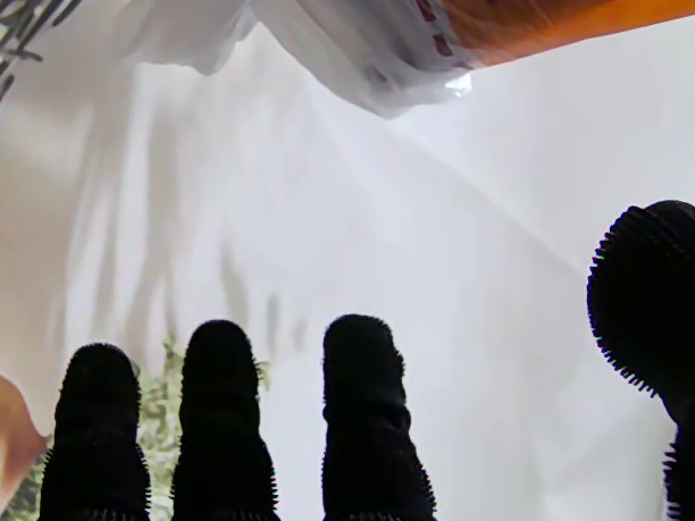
Which of the point at (349, 139) or the point at (521, 41) is the shorter distance from the camera?
Answer: It looks like the point at (521, 41) is nearer.
From the viewpoint of this shot, is the point at (198, 223) under 0.1m away?
Answer: no
Camera distance of the point at (526, 32)?
Answer: Depth: 0.125m.
Out of the point at (139, 190) and the point at (689, 134), which one is the farther away?
Answer: The point at (689, 134), it's more distant.
